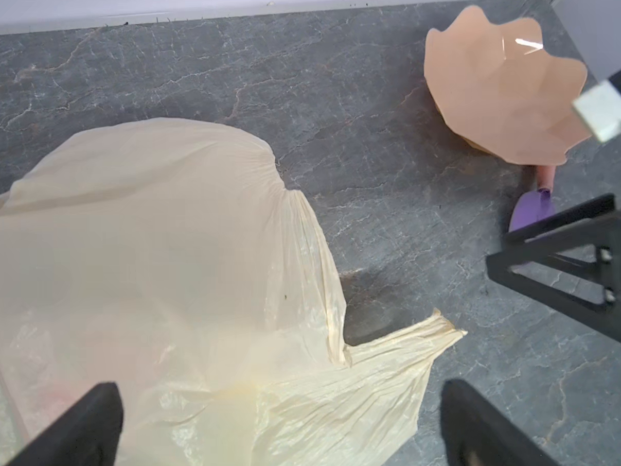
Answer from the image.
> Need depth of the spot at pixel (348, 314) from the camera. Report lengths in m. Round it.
0.42 meters.
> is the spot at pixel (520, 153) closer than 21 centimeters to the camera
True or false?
False.
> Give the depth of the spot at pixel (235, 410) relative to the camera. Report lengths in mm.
292 millimeters.
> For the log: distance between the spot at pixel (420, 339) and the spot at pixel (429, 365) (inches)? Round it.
1 inch.
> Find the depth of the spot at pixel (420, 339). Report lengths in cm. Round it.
34 centimeters.
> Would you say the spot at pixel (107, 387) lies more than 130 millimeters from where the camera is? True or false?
False.
